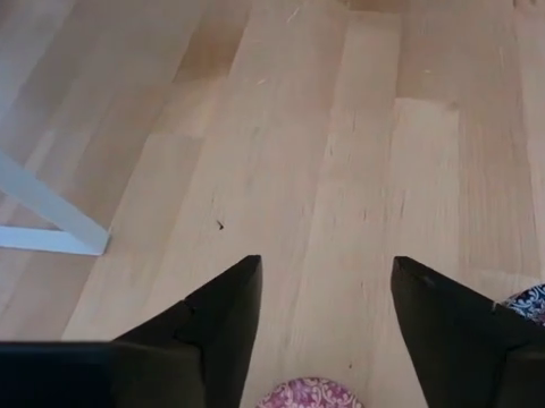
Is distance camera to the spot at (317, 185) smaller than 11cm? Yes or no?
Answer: No.
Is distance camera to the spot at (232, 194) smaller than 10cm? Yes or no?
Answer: No.
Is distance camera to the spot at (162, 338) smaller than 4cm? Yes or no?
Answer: No.
